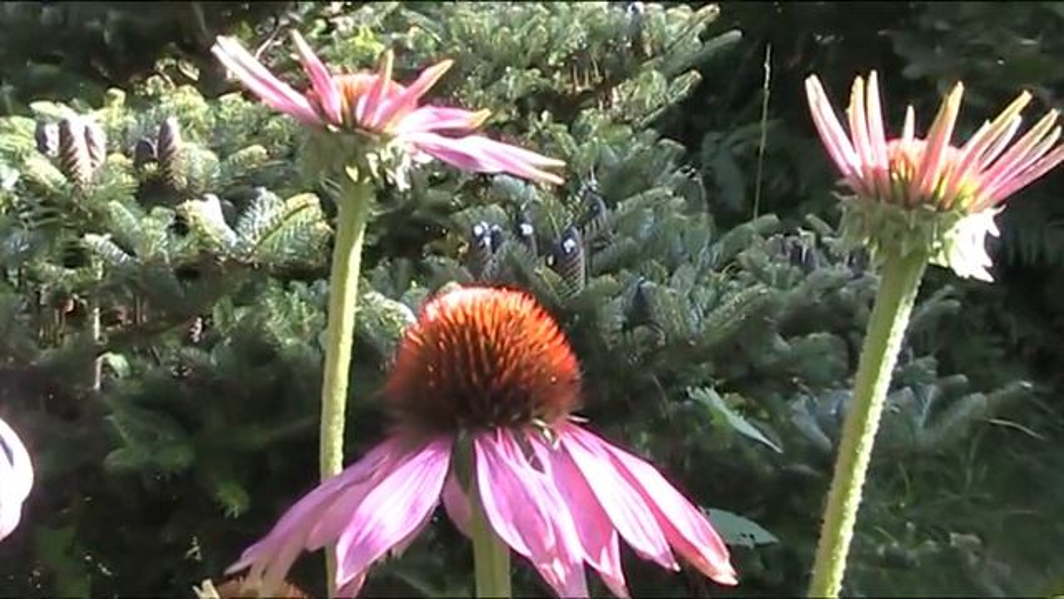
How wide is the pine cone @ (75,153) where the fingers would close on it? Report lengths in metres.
0.02m
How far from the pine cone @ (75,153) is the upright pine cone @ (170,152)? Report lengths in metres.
0.10m
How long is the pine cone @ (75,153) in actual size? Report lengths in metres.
0.05m
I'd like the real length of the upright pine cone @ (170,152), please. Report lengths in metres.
0.05m
